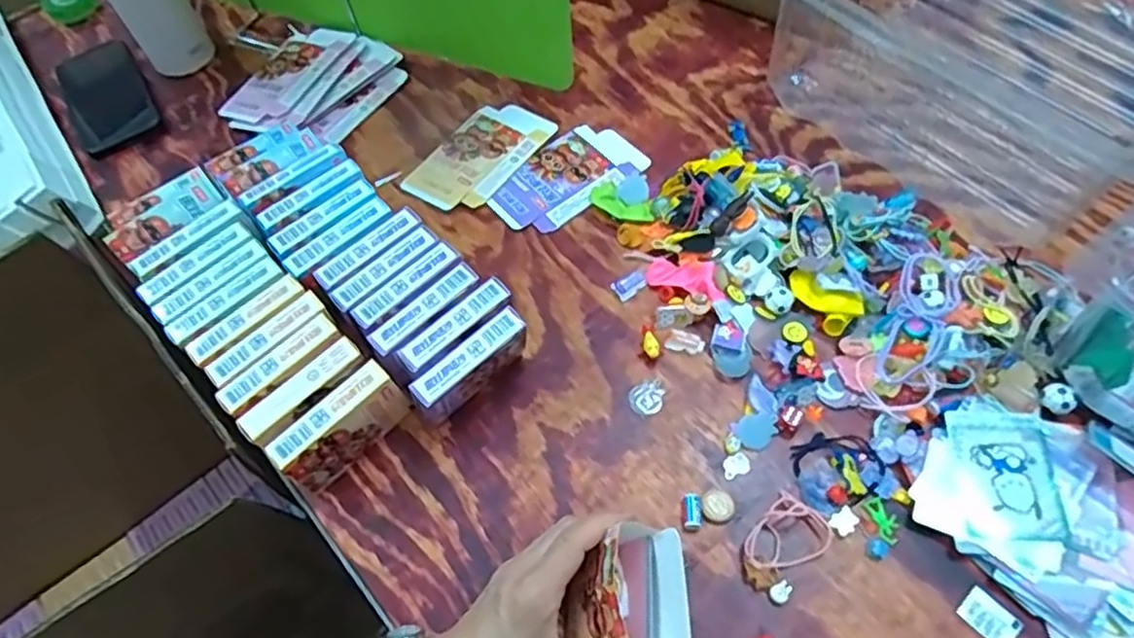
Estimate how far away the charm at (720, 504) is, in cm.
47.9
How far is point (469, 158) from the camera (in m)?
0.66
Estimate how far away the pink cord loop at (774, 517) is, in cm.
45.9
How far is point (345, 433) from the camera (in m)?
0.48
